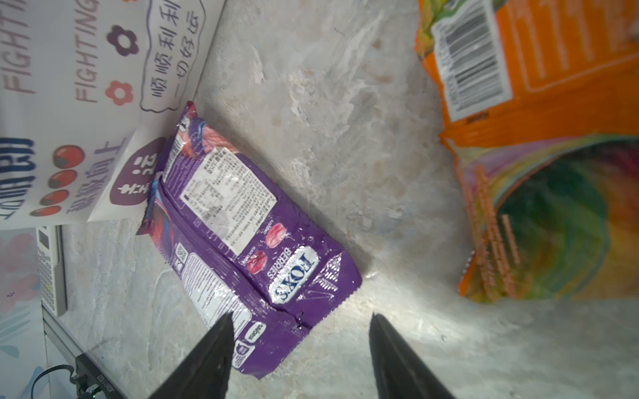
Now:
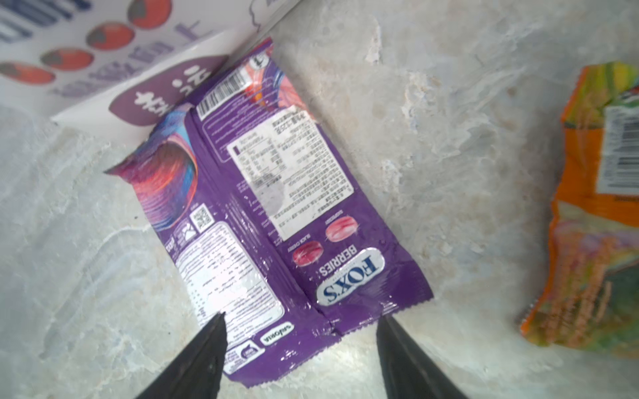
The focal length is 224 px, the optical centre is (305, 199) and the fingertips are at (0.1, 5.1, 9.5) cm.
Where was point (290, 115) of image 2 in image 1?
[214, 156]
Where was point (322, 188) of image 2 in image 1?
[255, 204]
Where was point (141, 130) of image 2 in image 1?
[142, 204]
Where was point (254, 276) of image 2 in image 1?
[223, 289]
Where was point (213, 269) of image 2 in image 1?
[198, 288]
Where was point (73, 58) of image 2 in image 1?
[55, 196]
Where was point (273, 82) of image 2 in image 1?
[197, 135]
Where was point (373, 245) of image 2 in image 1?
[303, 243]
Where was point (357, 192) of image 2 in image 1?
[279, 199]
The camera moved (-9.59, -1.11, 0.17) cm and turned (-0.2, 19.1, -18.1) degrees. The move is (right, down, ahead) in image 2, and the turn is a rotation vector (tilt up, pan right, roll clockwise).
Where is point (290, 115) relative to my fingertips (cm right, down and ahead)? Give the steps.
Same point in image 1: (214, 156)
Lens distortion: small
With the camera's turn undone = (214, 156) rotated by (0.2, -19.1, 18.1) degrees = (135, 101)
Parallax in x = 135 − 290 = -155 px
Pixels from centre = 135 − 305 = -170 px
Depth = (focal length × move right − pixels from centre × move ahead) ÷ parallax = (224 × (-9.59) − (-170) × 0.17) ÷ (-155) = (-2148.16 − (-28.9)) ÷ (-155) = -2119.26 ÷ (-155) = 13.7 cm
Right of the camera ≈ -0.9 cm
Down from the camera ≈ -4.8 cm
From the fingertips = (right, down, depth) − fingertips = (-0.9, -4.8, 13.7) − (0.1, 5.1, 9.5) = (-1.0, -9.9, 4.2) cm
Between the fingers? no
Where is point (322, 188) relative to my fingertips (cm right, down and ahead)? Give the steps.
Same point in image 1: (255, 204)
Lens distortion: small
With the camera's turn undone = (255, 204) rotated by (0.2, -19.1, 18.1) degrees = (169, 173)
Parallax in x = 169 − 322 = -153 px
Pixels from centre = 169 − 305 = -136 px
Depth = (focal length × move right − pixels from centre × move ahead) ÷ parallax = (224 × (-9.59) − (-136) × 0.17) ÷ (-153) = (-2148.16 − (-23.12)) ÷ (-153) = -2125.04 ÷ (-153) = 13.9 cm
Right of the camera = (x − centre x) × depth ÷ focal length = (322 − 305) × 13.9 ÷ 224 = 1.1 cm
Down from the camera = (y − centre y) × depth ÷ focal length = (188 − 199) × 13.9 ÷ 224 = -0.7 cm
From the fingertips = (right, down, depth) − fingertips = (1.1, -0.7, 13.9) − (0.1, 5.1, 9.5) = (1.0, -5.8, 4.4) cm
Between the fingers? no
